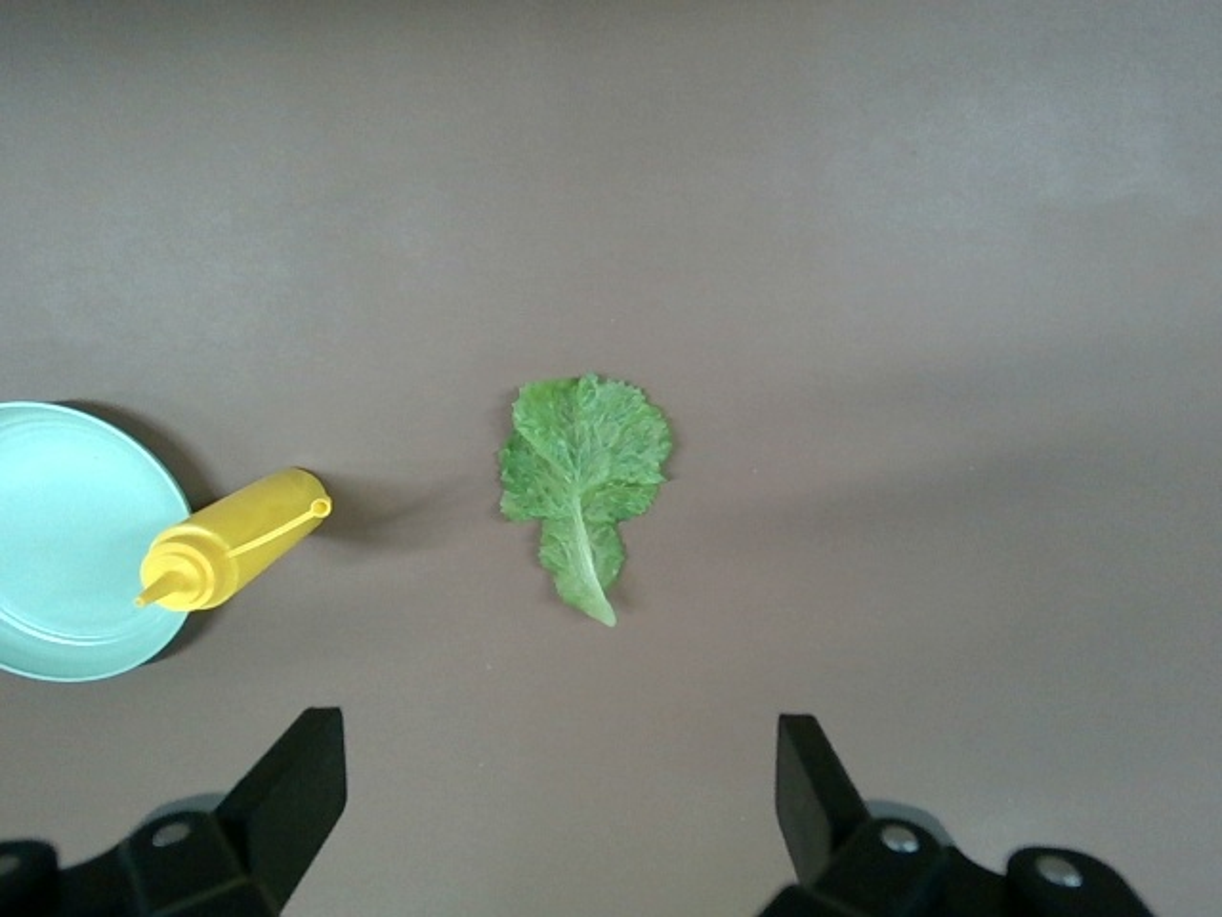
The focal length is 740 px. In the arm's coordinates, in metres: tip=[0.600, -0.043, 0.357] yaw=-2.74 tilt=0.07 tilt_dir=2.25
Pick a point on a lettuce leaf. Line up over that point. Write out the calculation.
Lettuce leaf: at (583, 476)
Spot straight below the gripper: (585, 458)
Gap right in the picture ≈ -0.001 m
Gap up in the picture ≈ -0.013 m
Picture right, in the arm's axes = (cos(yaw), sin(yaw)) = (cos(-2.74), sin(-2.74)) = (-0.920, -0.391)
Picture up, in the arm's axes = (-sin(yaw), cos(yaw)) = (0.391, -0.920)
Move = gap right · picture right + gap up · picture up = -0.001 · (-0.920, -0.391) + (-0.013) · (0.391, -0.920) = (-0.004, 0.012) m
New position = tip + move = (0.600, -0.043) + (-0.004, 0.012) = (0.596, -0.031) m
Length of the move = √((-0.004)² + 0.012²) = 0.013 m
Lined up before the move (within 0.02 m)? 0.013 < 0.02, so yes
